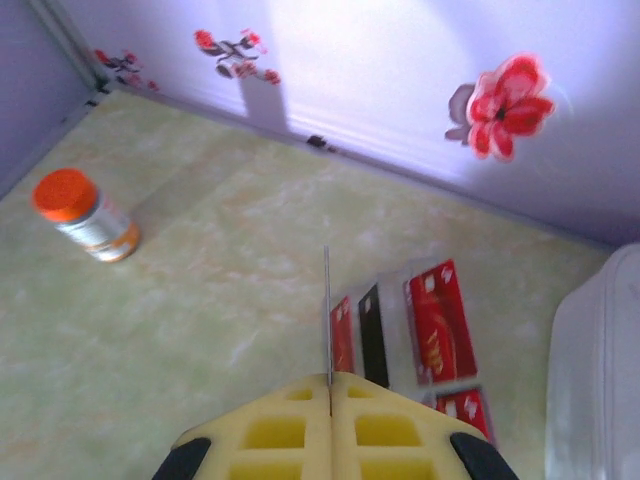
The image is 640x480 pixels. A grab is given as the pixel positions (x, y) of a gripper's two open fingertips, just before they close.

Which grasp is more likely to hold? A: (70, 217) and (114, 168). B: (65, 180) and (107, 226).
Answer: B

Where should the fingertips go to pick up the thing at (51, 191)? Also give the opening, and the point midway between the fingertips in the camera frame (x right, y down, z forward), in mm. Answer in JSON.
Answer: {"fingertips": [[48, 233], [108, 182]], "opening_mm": 74, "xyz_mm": [-245, -34, 389]}

